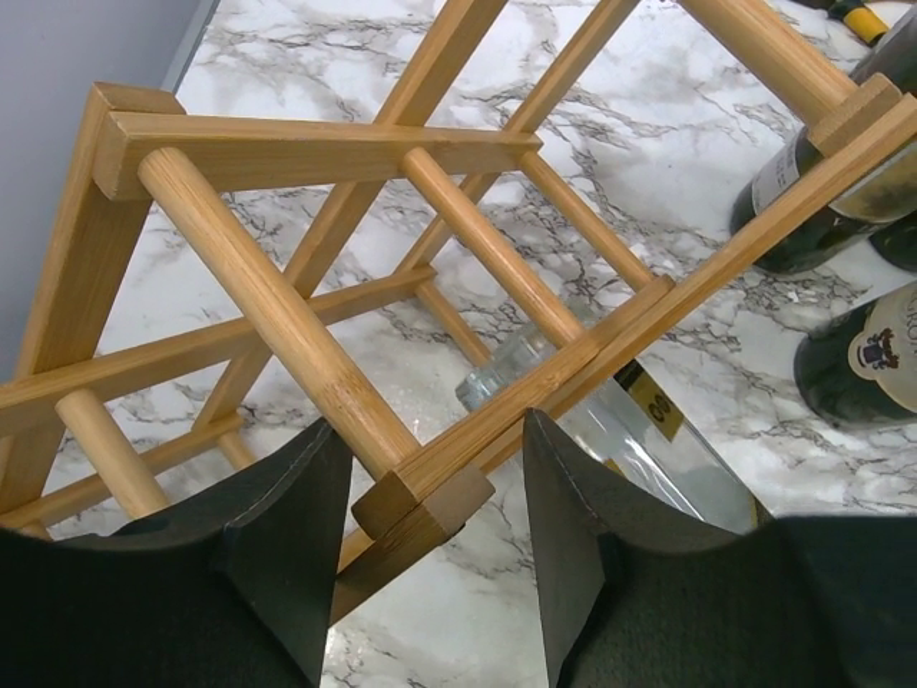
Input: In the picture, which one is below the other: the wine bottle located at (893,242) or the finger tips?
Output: the finger tips
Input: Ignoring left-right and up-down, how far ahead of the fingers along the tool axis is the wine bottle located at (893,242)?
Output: 22.0 centimetres
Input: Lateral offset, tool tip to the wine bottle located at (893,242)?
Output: 30.2 centimetres to the right
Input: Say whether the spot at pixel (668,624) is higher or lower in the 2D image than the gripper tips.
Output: lower
